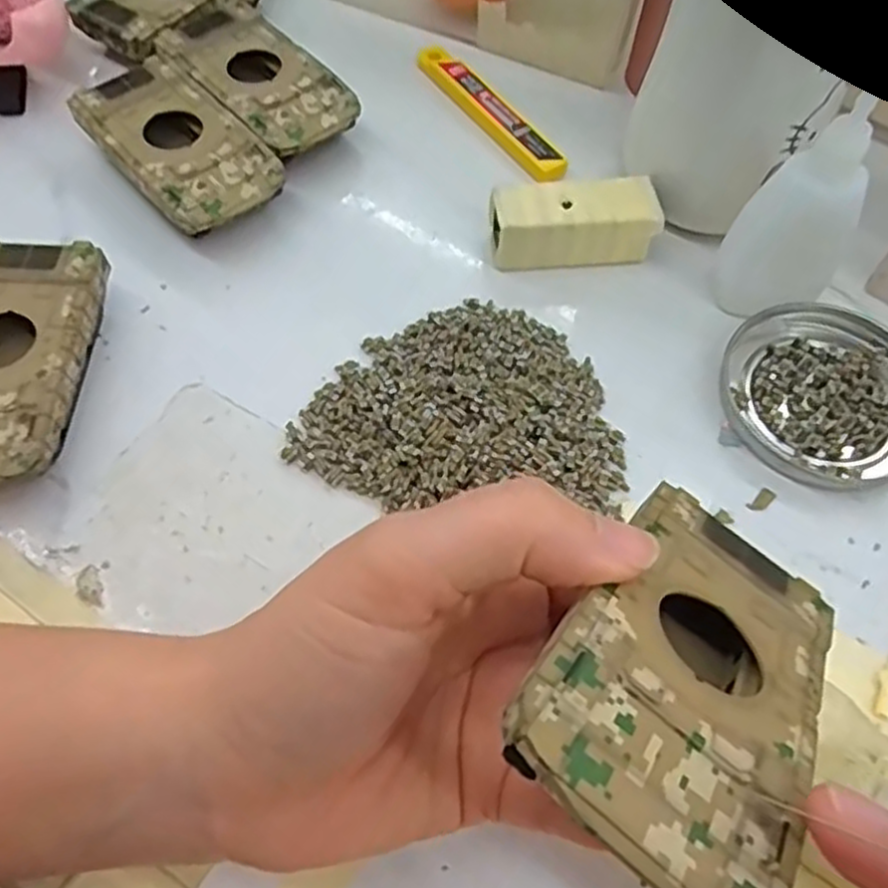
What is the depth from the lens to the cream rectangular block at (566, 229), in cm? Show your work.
Edge pixels: (491, 228), (664, 218)
True span across the view ≈ 7.2 cm
Apparent span = √((664 − 491)² + (228 − 218)²) = 173 px
Focal length ≈ 770 px
Distance from the camera = focal length × true span ÷ apparent span = 770 × 7.2 ÷ 173 = 32.0 cm
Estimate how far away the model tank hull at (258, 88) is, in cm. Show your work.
Edge pixels: (193, 16), (333, 137)
True span across the view ≈ 8.5 cm
Apparent span = √((333 − 193)² + (137 − 16)²) = 185 px
Distance from the camera = focal length × true span ÷ apparent span = 770 × 8.5 ÷ 185 = 35.4 cm
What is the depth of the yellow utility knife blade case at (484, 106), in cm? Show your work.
Edge pixels: (424, 47), (560, 178)
True span across the view ≈ 8.9 cm
Apparent span = √((560 − 424)² + (178 − 47)²) = 189 px
Distance from the camera = focal length × true span ÷ apparent span = 770 × 8.9 ÷ 189 = 36.3 cm
